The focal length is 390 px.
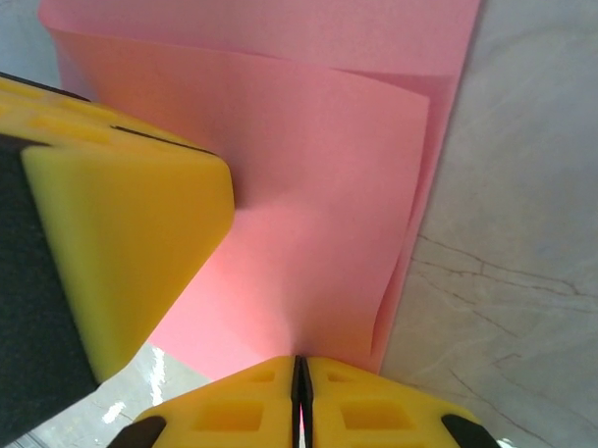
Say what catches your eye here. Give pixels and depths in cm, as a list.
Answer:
- sheet [321,189]: 7.3 cm

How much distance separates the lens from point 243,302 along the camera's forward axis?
9.5 centimetres

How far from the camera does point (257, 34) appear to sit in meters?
0.068

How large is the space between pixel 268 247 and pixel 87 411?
151 millimetres

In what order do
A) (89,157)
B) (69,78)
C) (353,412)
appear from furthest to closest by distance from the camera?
(69,78) > (353,412) > (89,157)

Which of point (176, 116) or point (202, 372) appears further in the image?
point (202, 372)

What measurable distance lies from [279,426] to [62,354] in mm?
33

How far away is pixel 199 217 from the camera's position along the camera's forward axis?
0.069m

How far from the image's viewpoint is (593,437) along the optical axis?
0.064 m

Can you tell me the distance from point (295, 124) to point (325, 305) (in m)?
0.038

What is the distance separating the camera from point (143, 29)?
0.080 meters

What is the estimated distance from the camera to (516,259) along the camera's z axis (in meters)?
0.060

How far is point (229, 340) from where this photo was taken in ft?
0.338

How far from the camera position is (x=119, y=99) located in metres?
0.091

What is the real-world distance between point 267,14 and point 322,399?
0.067m

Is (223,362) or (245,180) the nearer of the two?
(245,180)

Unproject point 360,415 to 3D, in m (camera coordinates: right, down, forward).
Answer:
(0.011, 0.035, 0.069)

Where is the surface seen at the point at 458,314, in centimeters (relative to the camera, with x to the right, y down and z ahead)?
(2.8, 1.6, 6.8)
